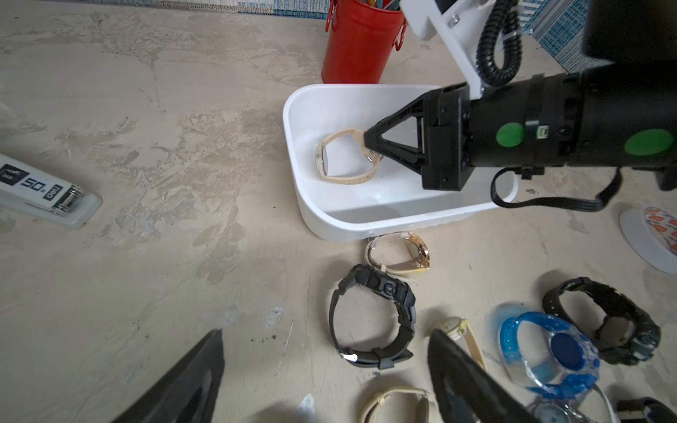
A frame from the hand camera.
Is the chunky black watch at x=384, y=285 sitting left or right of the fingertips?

Right, as far as I can tell.

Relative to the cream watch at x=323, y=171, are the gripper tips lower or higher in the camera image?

The gripper tips are lower in the camera image.

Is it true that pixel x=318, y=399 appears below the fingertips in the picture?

Yes.

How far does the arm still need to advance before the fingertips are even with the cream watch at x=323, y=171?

It's 7.7 inches.

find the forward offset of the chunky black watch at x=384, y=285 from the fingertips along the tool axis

Something like 3.0 inches.

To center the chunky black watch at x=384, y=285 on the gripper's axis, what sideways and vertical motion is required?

It's 1.8 inches right and 1.9 inches down.

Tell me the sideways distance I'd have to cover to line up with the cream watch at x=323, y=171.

Just about 0.2 inches left.

